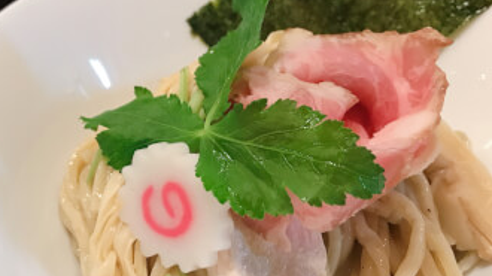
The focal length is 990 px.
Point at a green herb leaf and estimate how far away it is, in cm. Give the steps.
Position in the image: (249, 133)
Edge pixels: (136, 88), (380, 190)
Size in pixels = √((380 − 136)² + (190 − 88)²) = 264 px
Physical size ≈ 8.6 cm
Distance = focal length × physical size ÷ size in pixels = 990 × 8.6 ÷ 264 = 32.2 cm
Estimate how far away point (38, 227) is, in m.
0.363
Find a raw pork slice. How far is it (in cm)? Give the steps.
Position in the image: (360, 97)
Edge pixels: (246, 67), (434, 127)
Size in pixels = √((434 − 246)² + (127 − 67)²) = 197 px
Physical size ≈ 6.9 cm
Distance = focal length × physical size ÷ size in pixels = 990 × 6.9 ÷ 197 = 34.7 cm
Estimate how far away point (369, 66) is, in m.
0.350
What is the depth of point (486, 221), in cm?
33.8
